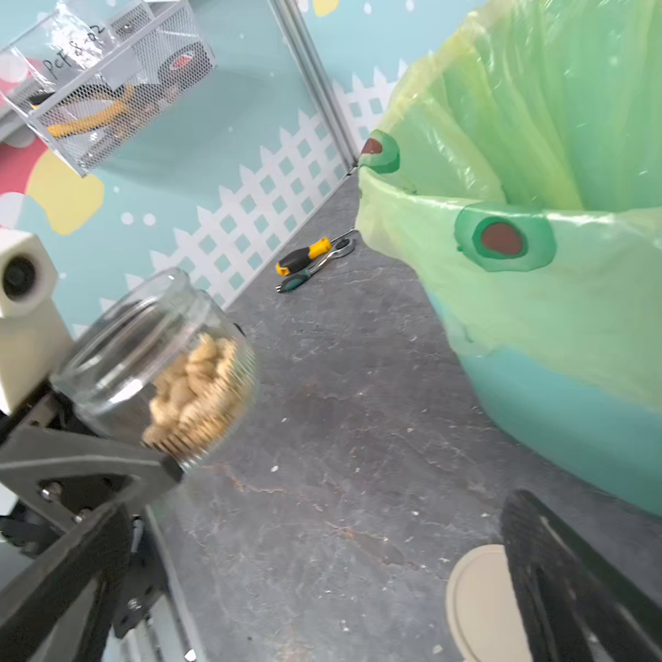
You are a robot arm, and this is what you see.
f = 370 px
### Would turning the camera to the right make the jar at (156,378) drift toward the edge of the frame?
yes

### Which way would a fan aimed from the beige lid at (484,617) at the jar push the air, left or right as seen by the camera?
left

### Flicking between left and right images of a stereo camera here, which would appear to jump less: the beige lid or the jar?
the beige lid

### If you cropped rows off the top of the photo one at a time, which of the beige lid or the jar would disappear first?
the jar

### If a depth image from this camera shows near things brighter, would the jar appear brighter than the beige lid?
yes

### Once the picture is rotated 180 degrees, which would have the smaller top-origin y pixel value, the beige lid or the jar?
the beige lid

